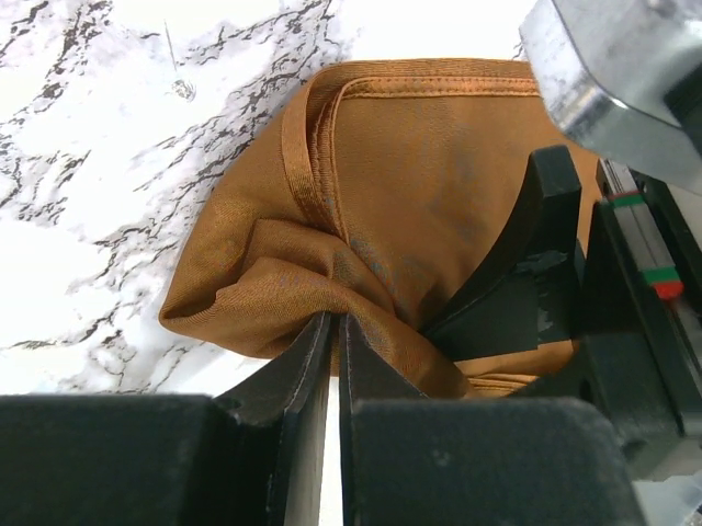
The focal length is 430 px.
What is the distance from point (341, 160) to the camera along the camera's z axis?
16.5 cm

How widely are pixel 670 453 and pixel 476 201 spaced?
12.8cm

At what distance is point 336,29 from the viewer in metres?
0.14

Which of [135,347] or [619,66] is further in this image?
[135,347]

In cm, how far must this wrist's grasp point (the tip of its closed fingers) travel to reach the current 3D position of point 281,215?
4.3

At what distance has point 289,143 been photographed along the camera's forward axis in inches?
5.57

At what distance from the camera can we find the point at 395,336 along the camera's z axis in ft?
0.54

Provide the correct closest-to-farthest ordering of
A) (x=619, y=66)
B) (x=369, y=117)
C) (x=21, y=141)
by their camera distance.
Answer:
(x=619, y=66) → (x=21, y=141) → (x=369, y=117)

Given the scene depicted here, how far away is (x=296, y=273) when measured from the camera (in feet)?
0.47

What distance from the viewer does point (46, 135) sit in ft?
0.38

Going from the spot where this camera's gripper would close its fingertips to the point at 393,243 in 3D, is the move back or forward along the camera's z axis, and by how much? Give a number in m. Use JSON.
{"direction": "forward", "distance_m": 0.036}

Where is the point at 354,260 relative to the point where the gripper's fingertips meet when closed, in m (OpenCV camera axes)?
(0.007, -0.022, 0.017)

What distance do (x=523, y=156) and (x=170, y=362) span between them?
178 millimetres

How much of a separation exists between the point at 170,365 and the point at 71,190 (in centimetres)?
6.9

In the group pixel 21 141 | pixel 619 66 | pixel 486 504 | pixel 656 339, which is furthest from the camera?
pixel 21 141

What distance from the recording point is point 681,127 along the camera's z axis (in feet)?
0.20

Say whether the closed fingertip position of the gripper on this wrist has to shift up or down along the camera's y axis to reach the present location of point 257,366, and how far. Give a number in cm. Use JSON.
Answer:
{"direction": "down", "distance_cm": 2.2}

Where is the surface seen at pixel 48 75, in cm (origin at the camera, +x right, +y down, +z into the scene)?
(-8.1, -5.1, 11.3)

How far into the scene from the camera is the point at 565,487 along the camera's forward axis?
0.097 feet

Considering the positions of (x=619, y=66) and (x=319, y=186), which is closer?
(x=619, y=66)

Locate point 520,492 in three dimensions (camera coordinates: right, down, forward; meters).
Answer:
(0.012, 0.016, 0.030)

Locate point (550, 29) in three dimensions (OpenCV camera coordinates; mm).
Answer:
(35, -43, 76)

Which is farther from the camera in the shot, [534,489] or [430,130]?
[430,130]

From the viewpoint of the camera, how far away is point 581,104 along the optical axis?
6.7cm

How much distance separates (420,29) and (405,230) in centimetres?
7.8

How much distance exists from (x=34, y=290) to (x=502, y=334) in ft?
0.55

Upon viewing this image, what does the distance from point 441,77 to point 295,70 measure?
0.06m
